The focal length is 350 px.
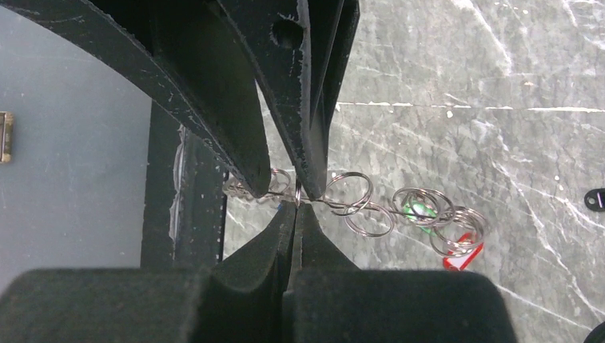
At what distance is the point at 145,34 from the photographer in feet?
0.292

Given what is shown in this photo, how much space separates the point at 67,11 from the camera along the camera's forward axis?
3.12 inches

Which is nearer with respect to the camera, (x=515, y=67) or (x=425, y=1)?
(x=515, y=67)

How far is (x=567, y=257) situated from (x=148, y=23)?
16.19 inches

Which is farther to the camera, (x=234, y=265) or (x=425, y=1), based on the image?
(x=425, y=1)

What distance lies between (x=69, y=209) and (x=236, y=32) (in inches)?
21.19

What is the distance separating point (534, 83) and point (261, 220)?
33.4 cm

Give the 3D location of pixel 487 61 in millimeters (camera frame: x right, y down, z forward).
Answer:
(197, -117, 359)

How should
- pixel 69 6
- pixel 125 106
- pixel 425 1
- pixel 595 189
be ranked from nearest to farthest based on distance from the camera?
pixel 69 6, pixel 595 189, pixel 425 1, pixel 125 106

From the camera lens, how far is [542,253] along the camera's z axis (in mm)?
343

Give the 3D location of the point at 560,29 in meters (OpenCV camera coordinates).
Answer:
(0.263, -0.144, 0.341)

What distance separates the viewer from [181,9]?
0.102 m

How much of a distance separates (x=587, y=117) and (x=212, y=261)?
0.444 metres

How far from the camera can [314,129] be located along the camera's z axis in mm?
121

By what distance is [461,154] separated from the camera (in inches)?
14.38

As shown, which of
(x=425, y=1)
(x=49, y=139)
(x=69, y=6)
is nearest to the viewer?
(x=69, y=6)

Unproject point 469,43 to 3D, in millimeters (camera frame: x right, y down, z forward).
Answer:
(180, -137, 364)

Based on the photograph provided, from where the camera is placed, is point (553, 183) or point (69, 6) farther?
point (553, 183)

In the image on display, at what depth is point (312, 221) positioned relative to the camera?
0.118 meters

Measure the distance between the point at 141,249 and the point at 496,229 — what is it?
1.430ft

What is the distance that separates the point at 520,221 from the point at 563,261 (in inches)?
2.11

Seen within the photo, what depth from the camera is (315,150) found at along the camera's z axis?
0.125m

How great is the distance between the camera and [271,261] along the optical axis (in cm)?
8.3
